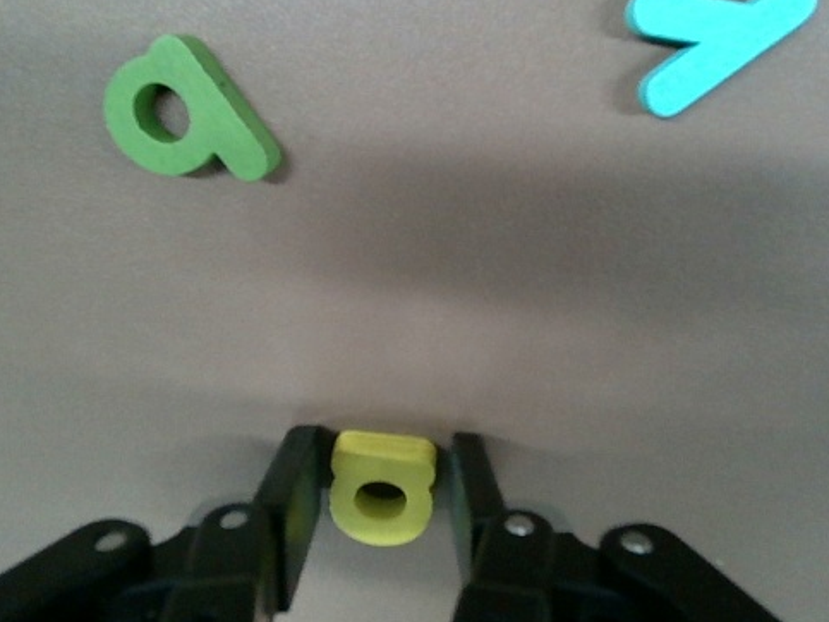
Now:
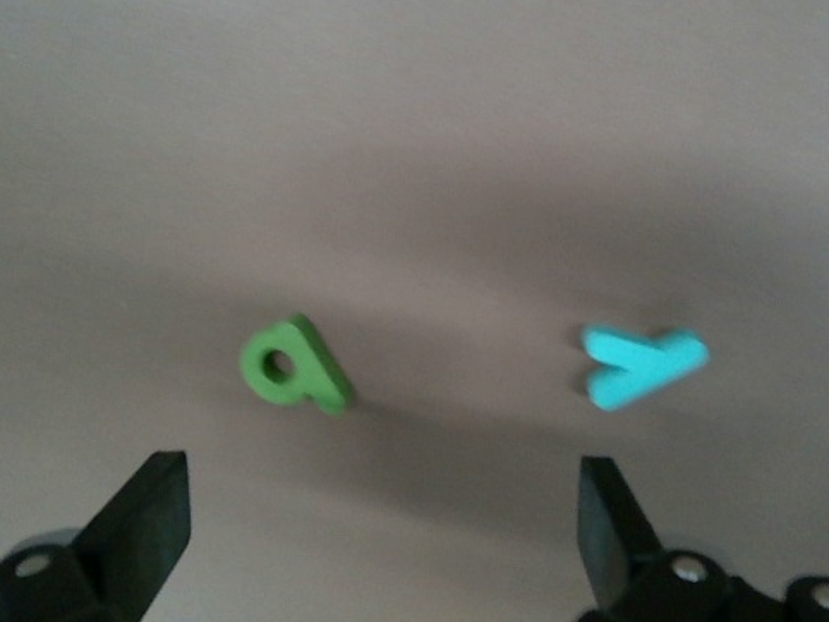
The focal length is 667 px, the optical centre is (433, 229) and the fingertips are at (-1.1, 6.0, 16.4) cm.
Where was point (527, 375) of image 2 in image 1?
[546, 89]
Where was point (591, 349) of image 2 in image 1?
[638, 22]
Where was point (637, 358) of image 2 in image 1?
[712, 22]
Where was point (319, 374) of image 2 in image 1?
[228, 118]
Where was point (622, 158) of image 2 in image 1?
out of view
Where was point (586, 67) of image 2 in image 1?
out of view
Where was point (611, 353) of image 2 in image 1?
[671, 21]
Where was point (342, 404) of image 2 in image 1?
[267, 164]
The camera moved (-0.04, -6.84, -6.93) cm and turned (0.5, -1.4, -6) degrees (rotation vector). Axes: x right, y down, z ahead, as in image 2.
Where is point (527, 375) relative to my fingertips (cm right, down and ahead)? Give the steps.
In image 1: (546, 89)
Lens distortion: small
With the camera's turn undone = (546, 89) rotated by (-0.5, 1.4, 6) degrees = (576, 108)
Disparity in y = 108 − 375 = -267 px
Pixels from centre = 108 − 229 = -121 px
Depth = (focal length × move down − pixels from centre × move ahead) ÷ disparity = (667 × (-6.84) − (-121) × (-6.93)) ÷ (-267) = (-4562.28 − 838.53) ÷ (-267) = -5400.81 ÷ (-267) = 20.2 cm
Right of the camera = (x − centre x) × depth ÷ focal length = (527 − 433) × 20.2 ÷ 667 = 2.8 cm
Down from the camera = (y − centre y) × depth ÷ focal length = (375 − 229) × 20.2 ÷ 667 = 4.4 cm
Offset = (right, down, depth) − fingertips = (2.8, 4.4, 20.2) − (-1.1, 6.0, 16.4) = (3.9, -1.6, 3.8) cm
Between the fingers? no
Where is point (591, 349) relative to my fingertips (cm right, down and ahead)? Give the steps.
In image 1: (638, 22)
Lens distortion: small
With the camera's turn undone = (638, 22) rotated by (-0.5, 1.4, 6) degrees = (676, 50)
Disparity in y = 50 − 349 = -299 px
Pixels from centre = 50 − 229 = -179 px
Depth = (focal length × move down − pixels from centre × move ahead) ÷ disparity = (667 × (-6.84) − (-179) × (-6.93)) ÷ (-299) = (-4562.28 − 1240.47) ÷ (-299) = -5802.75 ÷ (-299) = 19.4 cm
Right of the camera = (x − centre x) × depth ÷ focal length = (591 − 433) × 19.4 ÷ 667 = 4.6 cm
Down from the camera = (y − centre y) × depth ÷ focal length = (349 − 229) × 19.4 ÷ 667 = 3.5 cm
Offset = (right, down, depth) − fingertips = (4.6, 3.5, 19.4) − (-1.1, 6.0, 16.4) = (5.7, -2.5, 3.0) cm
Between the fingers? no
